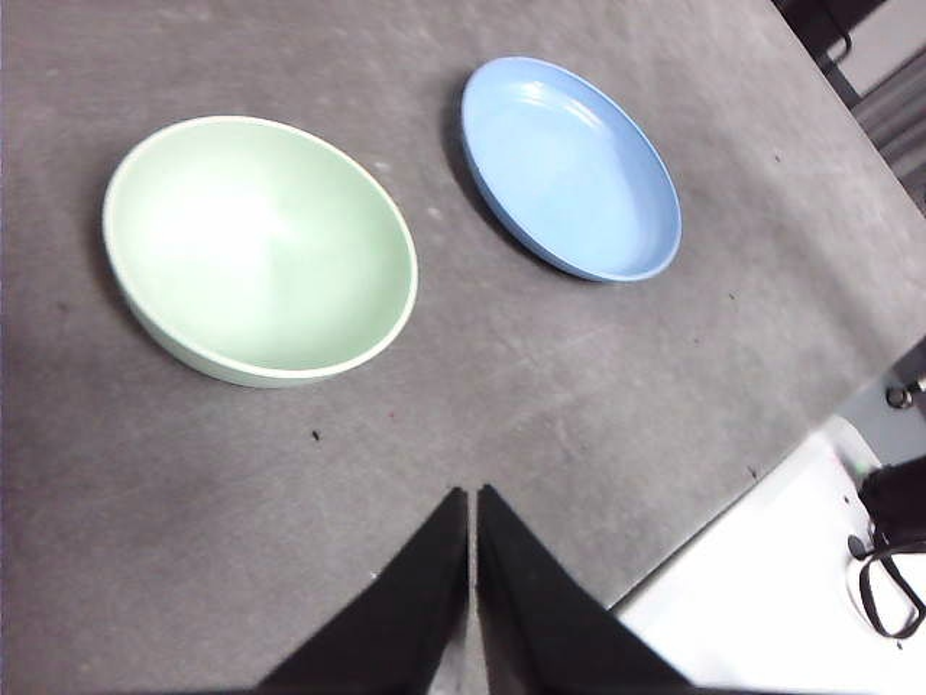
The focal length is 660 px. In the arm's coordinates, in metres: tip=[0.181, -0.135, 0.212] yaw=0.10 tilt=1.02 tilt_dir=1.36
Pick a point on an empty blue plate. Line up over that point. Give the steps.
Empty blue plate: at (570, 164)
Where the gripper would land: (264, 661)
Gap right in the picture ~ 0.172 m
Gap up in the picture ~ 0.369 m
Picture right, in the arm's axes = (cos(yaw), sin(yaw)) = (cos(0.10), sin(0.10)) = (0.995, 0.100)
Picture up, in the arm's axes = (-sin(yaw), cos(yaw)) = (-0.100, 0.995)
Move = gap right * picture right + gap up * picture up = 0.172 * (0.995, 0.100) + 0.369 * (-0.100, 0.995) = (0.134, 0.384) m
Target = tip + move = (0.181, -0.135) + (0.134, 0.384) = (0.315, 0.249) m
Length of the move = sqrt(0.134**2 + 0.384**2) = 0.407 m
Already lined up (within 0.02 m)? 0.407 >= 0.02, so no
